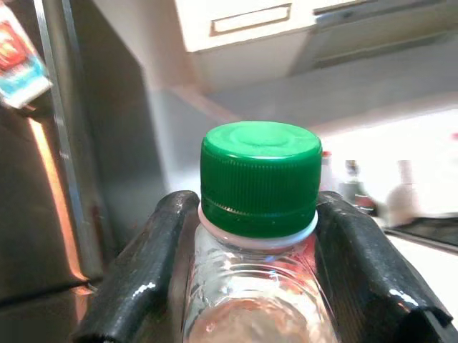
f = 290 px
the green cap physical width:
29 mm.
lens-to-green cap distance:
62 mm.
